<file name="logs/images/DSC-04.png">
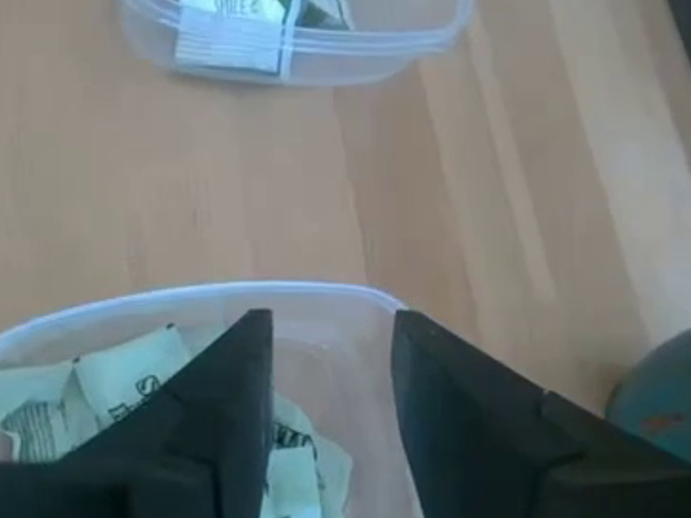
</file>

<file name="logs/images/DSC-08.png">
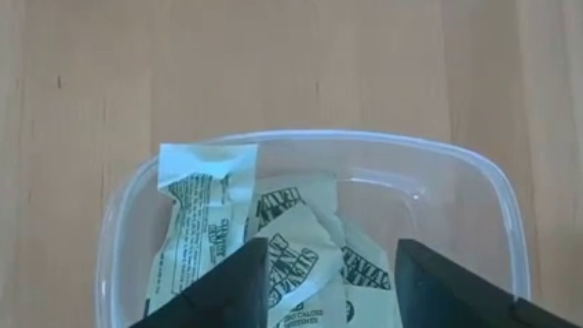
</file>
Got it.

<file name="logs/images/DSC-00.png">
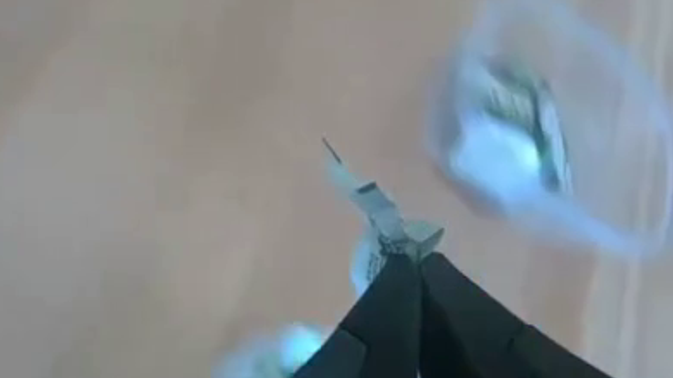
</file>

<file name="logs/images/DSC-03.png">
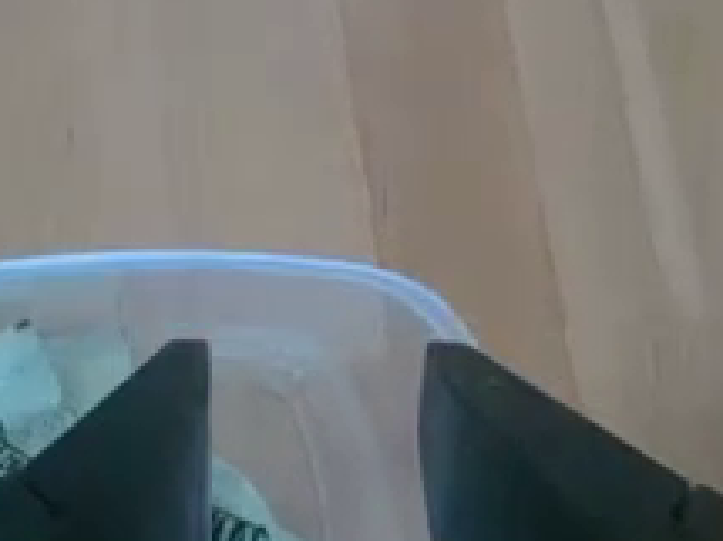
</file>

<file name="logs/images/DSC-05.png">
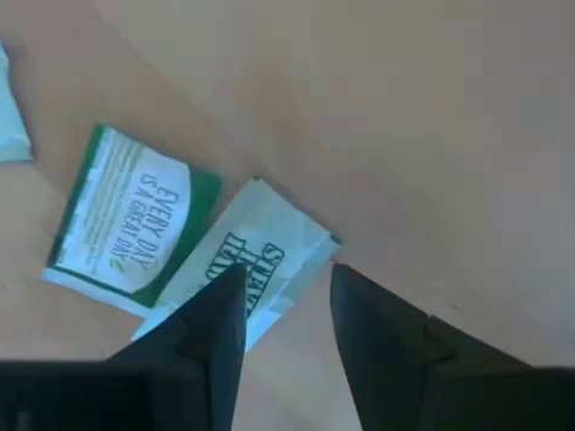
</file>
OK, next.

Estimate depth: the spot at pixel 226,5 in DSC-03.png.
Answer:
The camera is separated from the spot at pixel 226,5 in DSC-03.png by 24.8 cm.
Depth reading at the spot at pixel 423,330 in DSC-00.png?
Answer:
The spot at pixel 423,330 in DSC-00.png is at a depth of 8.5 cm.
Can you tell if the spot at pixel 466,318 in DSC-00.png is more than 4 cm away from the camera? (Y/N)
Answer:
Y
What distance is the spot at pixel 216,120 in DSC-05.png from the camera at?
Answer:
The z-distance from the camera to the spot at pixel 216,120 in DSC-05.png is 11.3 cm.
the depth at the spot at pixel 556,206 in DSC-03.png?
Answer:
The spot at pixel 556,206 in DSC-03.png has a depth from the camera of 27.8 cm.
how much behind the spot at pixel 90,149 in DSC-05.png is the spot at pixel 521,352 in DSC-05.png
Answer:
The spot at pixel 521,352 in DSC-05.png sits deeper in the scene than the spot at pixel 90,149 in DSC-05.png, by 2.4 cm.
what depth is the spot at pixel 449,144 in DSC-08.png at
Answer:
The camera is separated from the spot at pixel 449,144 in DSC-08.png by 22.0 cm.
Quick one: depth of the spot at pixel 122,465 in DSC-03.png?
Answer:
From where the picture was taken, the spot at pixel 122,465 in DSC-03.png is about 7.4 cm away.
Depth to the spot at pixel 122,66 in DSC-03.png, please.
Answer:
The estimated depth of the spot at pixel 122,66 in DSC-03.png from the camera is 23.2 cm.
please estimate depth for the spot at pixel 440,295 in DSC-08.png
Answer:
Measured from the camera, the spot at pixel 440,295 in DSC-08.png is 7.9 cm away.
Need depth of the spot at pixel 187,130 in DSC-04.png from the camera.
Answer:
The camera depth at the spot at pixel 187,130 in DSC-04.png is 23.6 cm.
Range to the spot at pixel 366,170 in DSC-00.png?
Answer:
The camera sees the spot at pixel 366,170 in DSC-00.png at a depth of 25.1 cm.
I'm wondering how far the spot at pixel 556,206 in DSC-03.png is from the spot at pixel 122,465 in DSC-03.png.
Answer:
Between the spot at pixel 122,465 in DSC-03.png and the spot at pixel 556,206 in DSC-03.png, the distance is 21.6 cm.
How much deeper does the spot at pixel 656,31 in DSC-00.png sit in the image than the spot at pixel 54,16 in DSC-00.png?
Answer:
Along the optical axis, the spot at pixel 656,31 in DSC-00.png is offset behind the spot at pixel 54,16 in DSC-00.png by 20.8 cm.
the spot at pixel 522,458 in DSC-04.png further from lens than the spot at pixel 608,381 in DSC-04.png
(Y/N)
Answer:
N
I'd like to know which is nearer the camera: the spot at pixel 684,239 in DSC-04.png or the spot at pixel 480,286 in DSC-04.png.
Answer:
Out of the spot at pixel 684,239 in DSC-04.png and the spot at pixel 480,286 in DSC-04.png, closest to the camera is the spot at pixel 480,286 in DSC-04.png.
